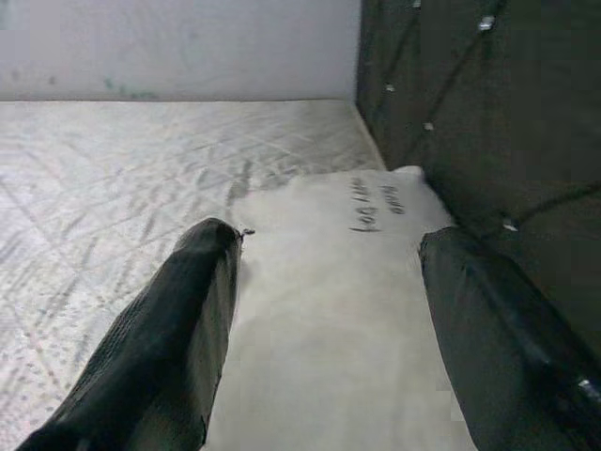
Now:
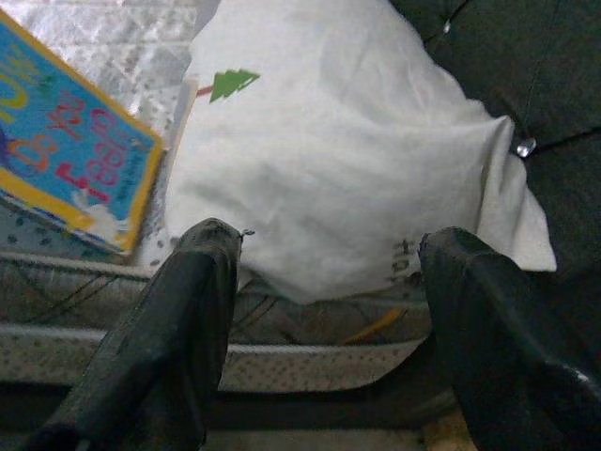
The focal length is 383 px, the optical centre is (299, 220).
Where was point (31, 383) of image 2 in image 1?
out of view
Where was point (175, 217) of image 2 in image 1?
out of view
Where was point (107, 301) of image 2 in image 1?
out of view
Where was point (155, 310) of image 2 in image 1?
on the gripper
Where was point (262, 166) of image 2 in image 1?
out of view
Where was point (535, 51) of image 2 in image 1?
out of view
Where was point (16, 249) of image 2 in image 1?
out of view
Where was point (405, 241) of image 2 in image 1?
out of view
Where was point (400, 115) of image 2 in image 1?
out of view
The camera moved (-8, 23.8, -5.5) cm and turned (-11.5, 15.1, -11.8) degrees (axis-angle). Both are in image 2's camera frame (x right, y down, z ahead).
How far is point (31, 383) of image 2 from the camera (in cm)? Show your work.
In image 1: out of view, so can't triangulate
Estimated depth: about 39.2 cm
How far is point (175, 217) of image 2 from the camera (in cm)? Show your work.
In image 1: out of view, so can't triangulate
Estimated depth: about 29.1 cm
